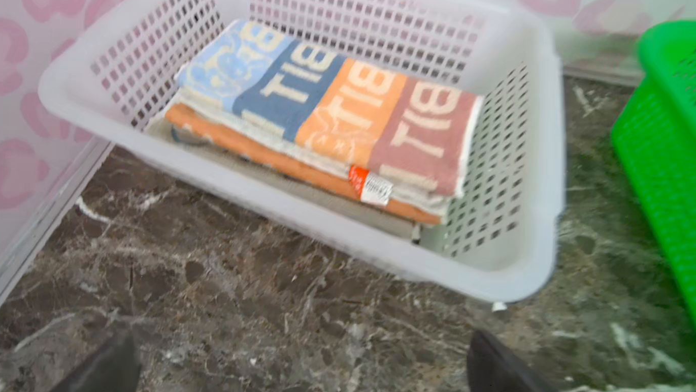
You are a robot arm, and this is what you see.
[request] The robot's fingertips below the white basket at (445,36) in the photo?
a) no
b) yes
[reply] b) yes
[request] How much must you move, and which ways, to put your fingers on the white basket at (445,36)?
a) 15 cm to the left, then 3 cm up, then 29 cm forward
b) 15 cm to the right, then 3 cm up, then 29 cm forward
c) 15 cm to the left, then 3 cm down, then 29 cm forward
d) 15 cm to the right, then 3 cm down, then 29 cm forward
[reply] b) 15 cm to the right, then 3 cm up, then 29 cm forward
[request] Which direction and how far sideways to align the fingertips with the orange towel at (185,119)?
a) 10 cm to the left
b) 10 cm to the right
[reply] a) 10 cm to the left
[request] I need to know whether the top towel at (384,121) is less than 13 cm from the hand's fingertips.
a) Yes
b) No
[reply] b) No
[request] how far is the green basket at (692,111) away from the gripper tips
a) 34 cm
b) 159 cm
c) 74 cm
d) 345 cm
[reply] a) 34 cm
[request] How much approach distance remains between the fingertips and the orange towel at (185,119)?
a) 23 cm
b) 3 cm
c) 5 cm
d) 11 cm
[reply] a) 23 cm
